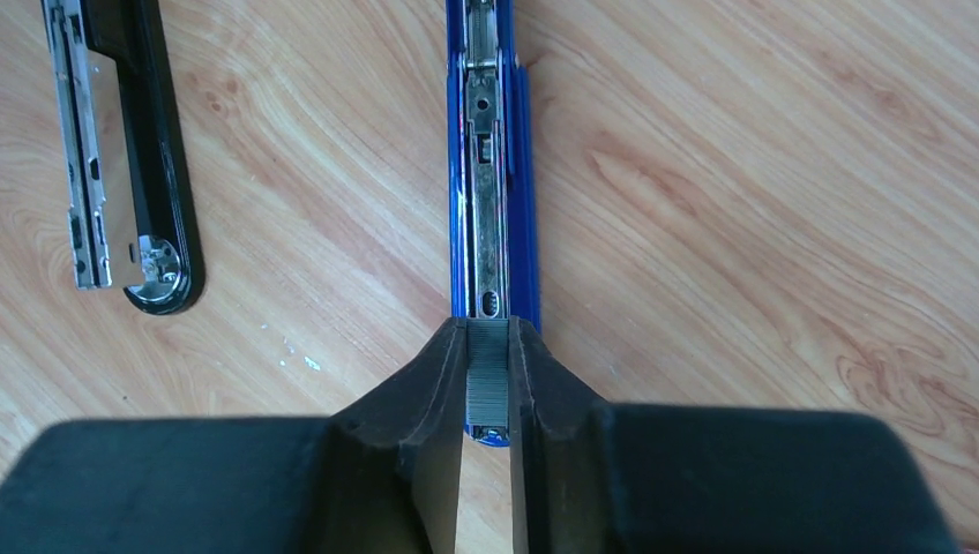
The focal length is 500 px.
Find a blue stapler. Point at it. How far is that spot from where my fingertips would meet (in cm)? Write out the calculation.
Where the fingertips would meet: pixel (464, 334), depth ≈ 14.9 cm
Blue stapler: pixel (491, 162), depth ≈ 17.4 cm
Forward = object depth - fingertip depth = 17.4 - 14.9 = 2.5 cm
Right of the fingertips ≈ 0.8 cm
Down from the fingertips ≈ -5.7 cm
Distance = √(forward² + right² + down²) = √(2.5² + 0.8² + (-5.7)²) = 6.3 cm
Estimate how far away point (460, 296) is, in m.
0.176
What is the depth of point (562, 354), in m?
0.203
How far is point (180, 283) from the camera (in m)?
0.212
